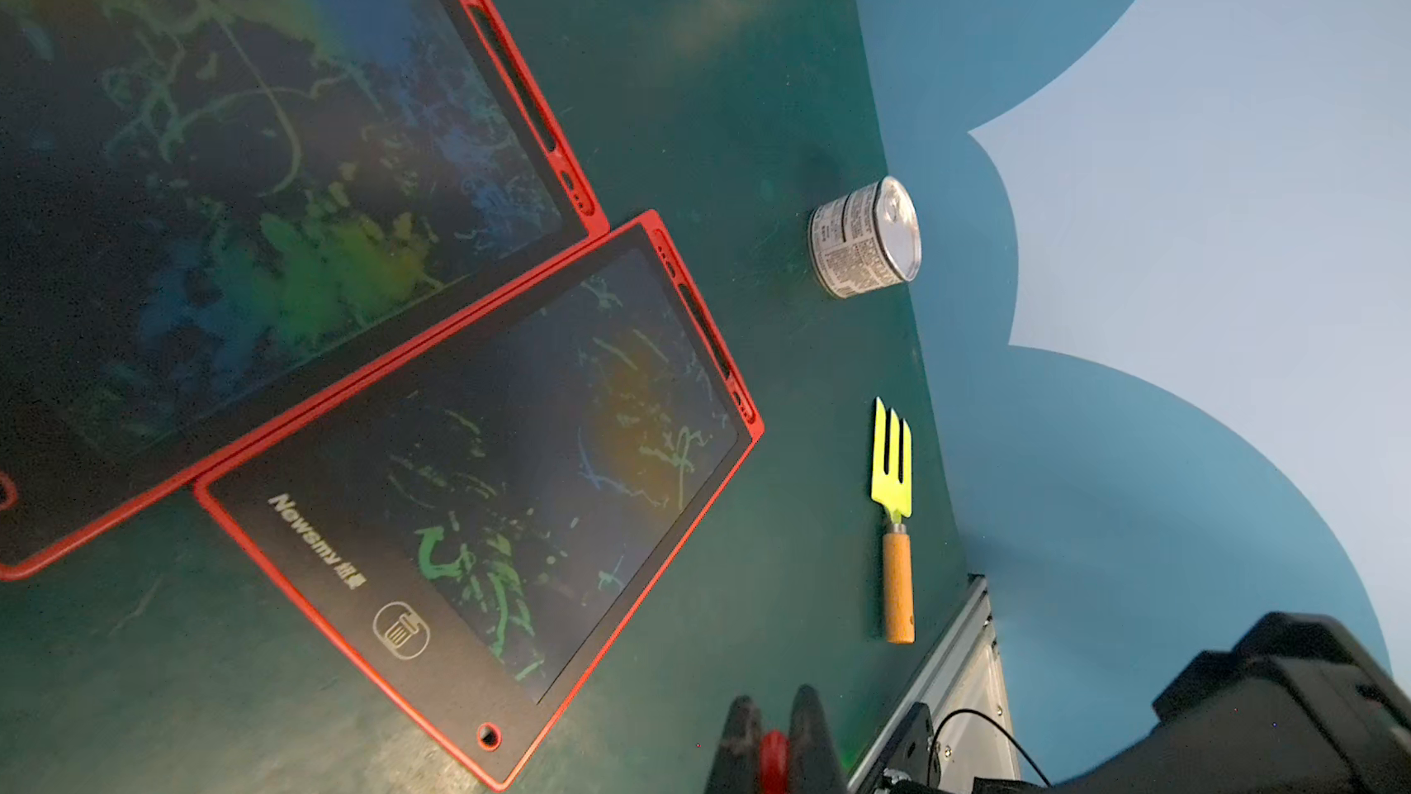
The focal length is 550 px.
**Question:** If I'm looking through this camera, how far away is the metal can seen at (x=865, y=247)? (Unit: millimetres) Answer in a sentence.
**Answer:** The camera is separated from the metal can seen at (x=865, y=247) by 397 mm.

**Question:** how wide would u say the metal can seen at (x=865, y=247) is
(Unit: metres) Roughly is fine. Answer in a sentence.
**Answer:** Edge to edge, the metal can seen at (x=865, y=247) spans 0.09 m.

